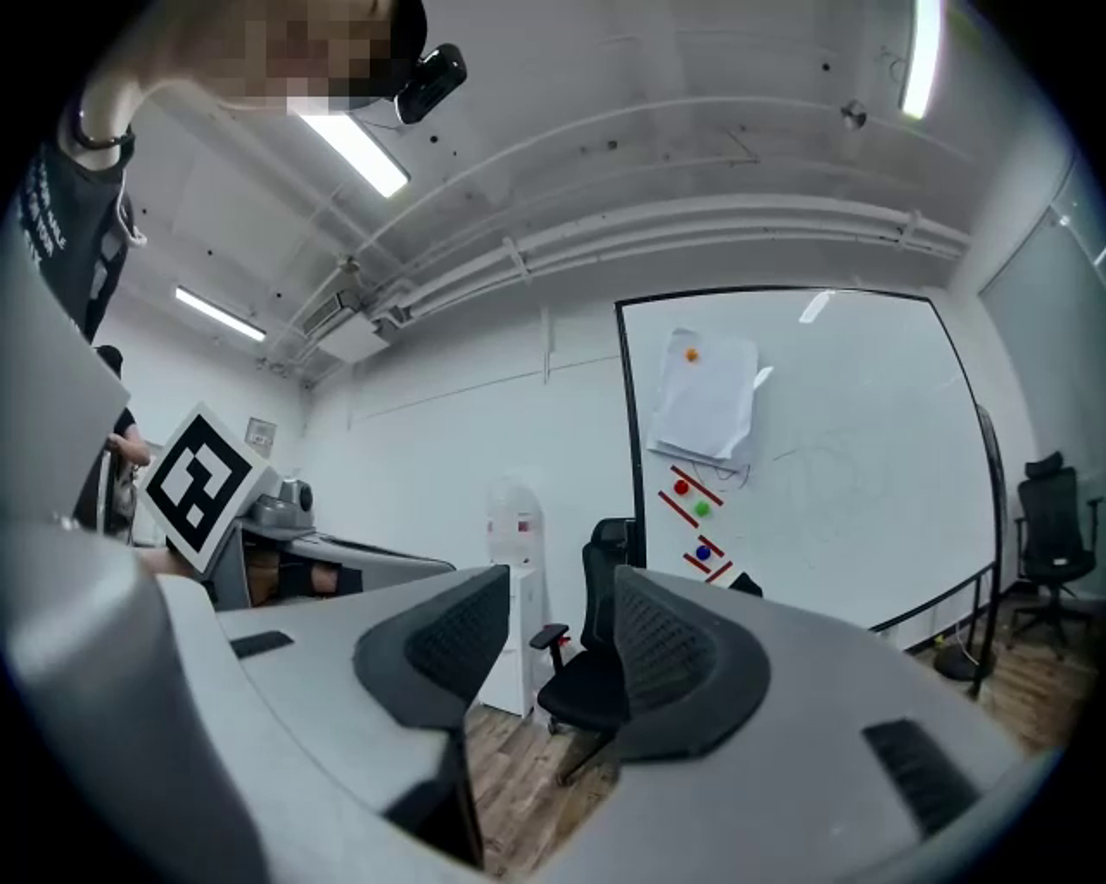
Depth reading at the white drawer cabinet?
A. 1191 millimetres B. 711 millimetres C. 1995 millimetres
A. 1191 millimetres
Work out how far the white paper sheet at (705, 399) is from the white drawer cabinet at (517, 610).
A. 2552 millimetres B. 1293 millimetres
B. 1293 millimetres
